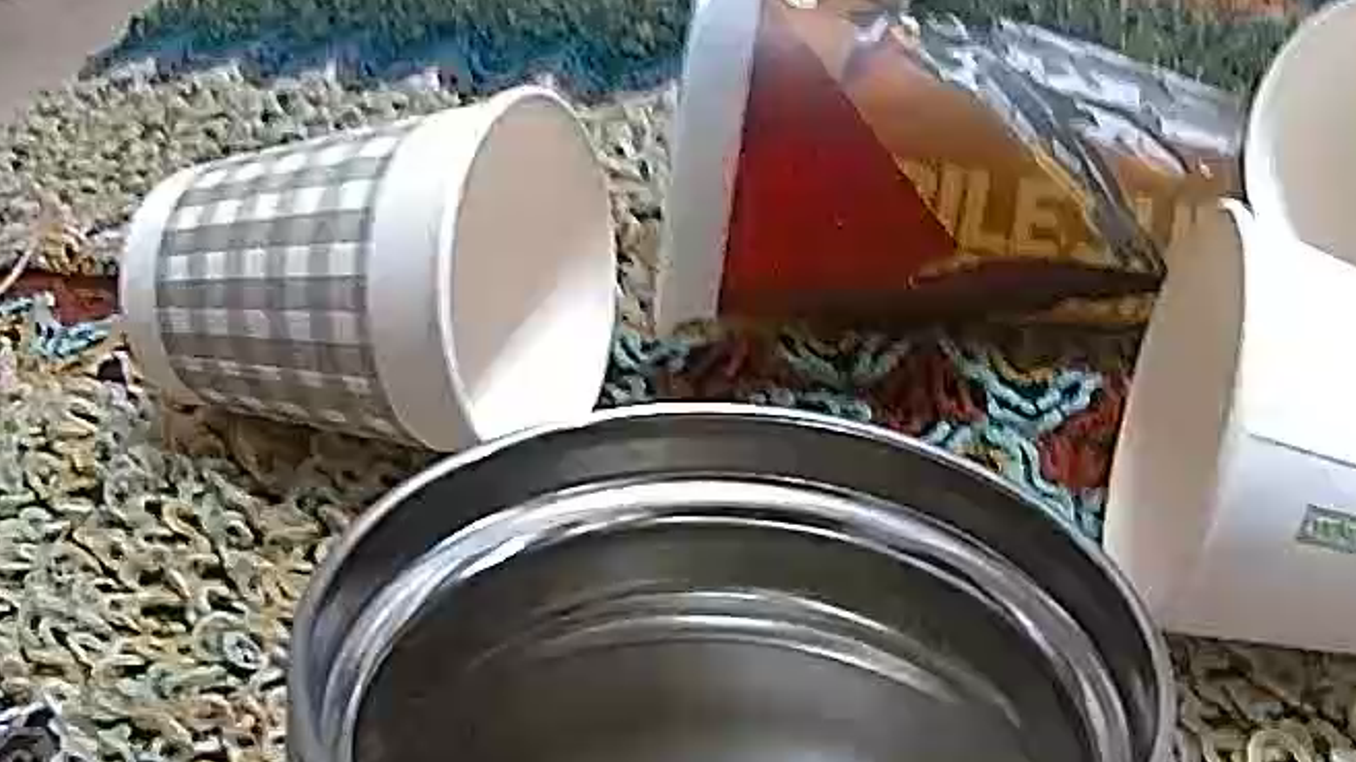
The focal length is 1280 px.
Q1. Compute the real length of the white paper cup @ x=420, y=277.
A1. 4.0 in

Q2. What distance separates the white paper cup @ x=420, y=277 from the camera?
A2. 8.0 in

